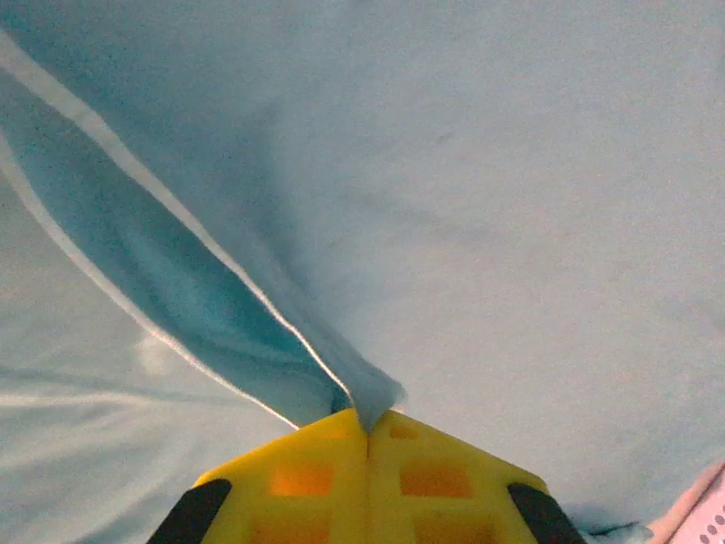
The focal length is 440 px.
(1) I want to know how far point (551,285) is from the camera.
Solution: 8.0 inches.
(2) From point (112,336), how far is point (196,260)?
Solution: 1.3 inches.
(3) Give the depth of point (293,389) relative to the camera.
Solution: 6.4 inches.
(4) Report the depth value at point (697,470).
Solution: 16.5 inches.
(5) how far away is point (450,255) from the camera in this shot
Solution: 6.7 inches.
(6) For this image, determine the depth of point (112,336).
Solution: 5.1 inches.
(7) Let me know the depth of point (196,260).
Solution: 5.0 inches.
